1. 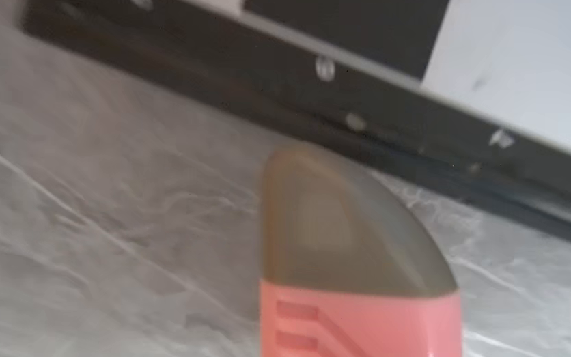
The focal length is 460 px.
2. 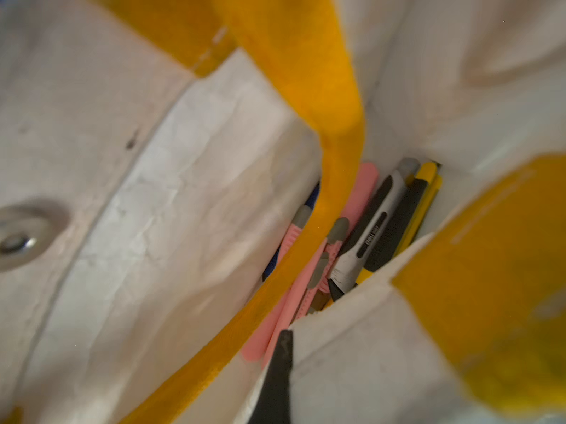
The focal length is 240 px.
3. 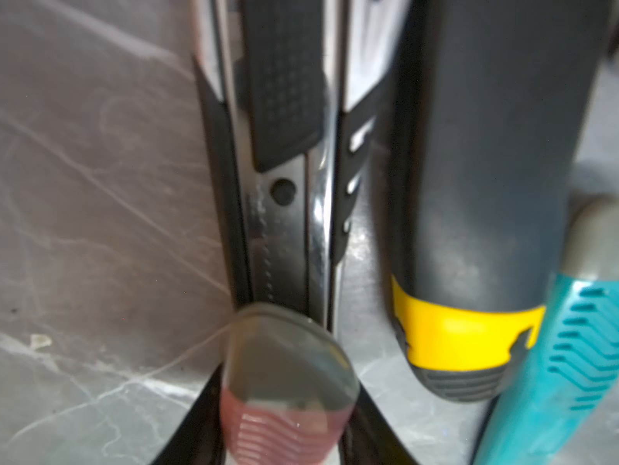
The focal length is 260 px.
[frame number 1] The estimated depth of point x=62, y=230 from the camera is 0.139 m.
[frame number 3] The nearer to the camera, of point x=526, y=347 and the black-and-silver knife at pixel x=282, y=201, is the black-and-silver knife at pixel x=282, y=201.
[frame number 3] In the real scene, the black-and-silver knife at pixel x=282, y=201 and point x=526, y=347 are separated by 0.078 m, point to point.
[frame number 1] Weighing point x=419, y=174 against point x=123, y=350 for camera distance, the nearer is point x=419, y=174.
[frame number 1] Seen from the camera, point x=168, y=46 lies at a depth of 0.093 m.
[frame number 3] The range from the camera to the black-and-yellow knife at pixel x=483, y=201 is 0.060 m.
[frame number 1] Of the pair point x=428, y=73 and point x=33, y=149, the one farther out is point x=33, y=149.
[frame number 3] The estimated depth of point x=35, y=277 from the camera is 0.069 m.
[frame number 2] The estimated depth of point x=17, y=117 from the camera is 0.043 m.
